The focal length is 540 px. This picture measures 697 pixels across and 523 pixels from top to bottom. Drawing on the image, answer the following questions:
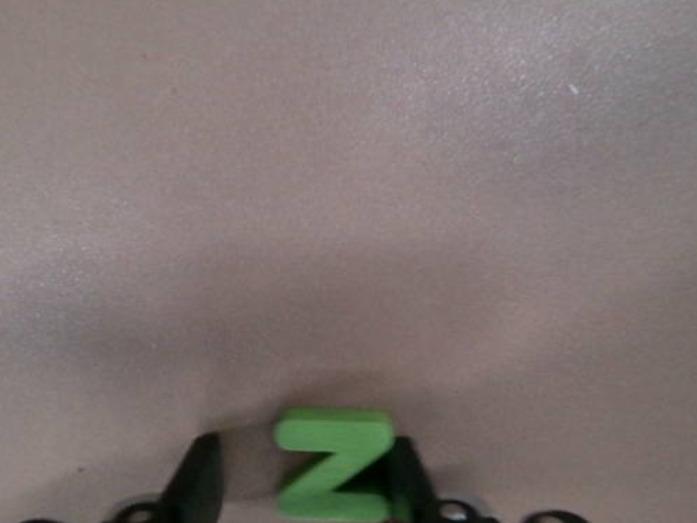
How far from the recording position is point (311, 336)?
0.149 meters

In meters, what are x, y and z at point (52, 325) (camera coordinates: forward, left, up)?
(0.152, 0.085, -0.018)

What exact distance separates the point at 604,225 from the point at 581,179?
14 millimetres

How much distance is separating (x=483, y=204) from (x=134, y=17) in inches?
4.12

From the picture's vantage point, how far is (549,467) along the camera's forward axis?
0.498 ft

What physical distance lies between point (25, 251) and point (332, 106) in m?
0.095

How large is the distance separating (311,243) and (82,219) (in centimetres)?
6.4

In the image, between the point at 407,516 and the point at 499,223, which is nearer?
the point at 407,516

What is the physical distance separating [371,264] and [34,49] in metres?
0.108

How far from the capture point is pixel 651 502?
0.499ft

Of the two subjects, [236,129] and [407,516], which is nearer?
[407,516]

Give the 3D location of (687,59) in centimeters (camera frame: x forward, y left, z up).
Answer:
(13.9, -8.7, 5.2)

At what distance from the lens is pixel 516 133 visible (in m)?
0.142

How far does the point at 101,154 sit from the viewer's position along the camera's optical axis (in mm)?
145

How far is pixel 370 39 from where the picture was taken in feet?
0.459

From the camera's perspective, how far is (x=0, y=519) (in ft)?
0.523

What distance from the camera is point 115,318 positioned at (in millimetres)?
151

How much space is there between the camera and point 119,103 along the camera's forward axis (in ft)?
0.472

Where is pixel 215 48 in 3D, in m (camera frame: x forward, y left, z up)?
(0.141, 0.035, 0.056)

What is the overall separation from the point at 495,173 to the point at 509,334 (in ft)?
0.143
